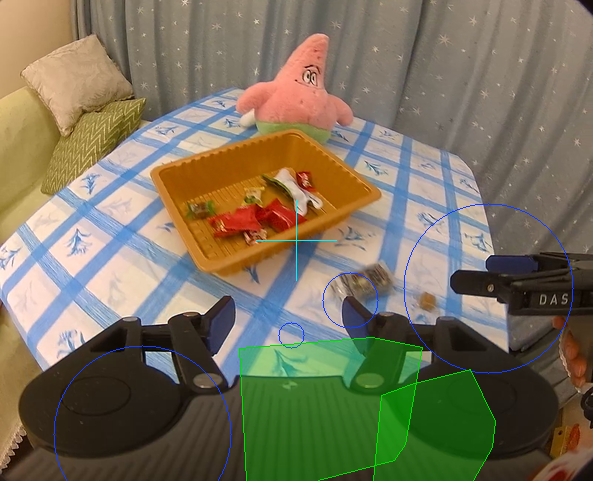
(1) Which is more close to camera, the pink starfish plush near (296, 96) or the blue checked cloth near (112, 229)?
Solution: blue checked cloth
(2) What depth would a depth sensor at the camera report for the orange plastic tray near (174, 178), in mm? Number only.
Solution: 384
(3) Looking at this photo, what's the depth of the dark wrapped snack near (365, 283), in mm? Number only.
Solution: 324
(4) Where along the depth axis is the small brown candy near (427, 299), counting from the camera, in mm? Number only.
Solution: 326
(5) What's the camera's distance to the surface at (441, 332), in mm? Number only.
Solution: 78
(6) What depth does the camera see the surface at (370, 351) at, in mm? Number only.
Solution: 73
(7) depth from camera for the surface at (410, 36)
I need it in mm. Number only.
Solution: 532
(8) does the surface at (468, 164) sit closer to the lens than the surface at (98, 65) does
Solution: Yes
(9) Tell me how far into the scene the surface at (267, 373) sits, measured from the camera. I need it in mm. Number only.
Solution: 256
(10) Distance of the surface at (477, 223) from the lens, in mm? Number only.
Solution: 468
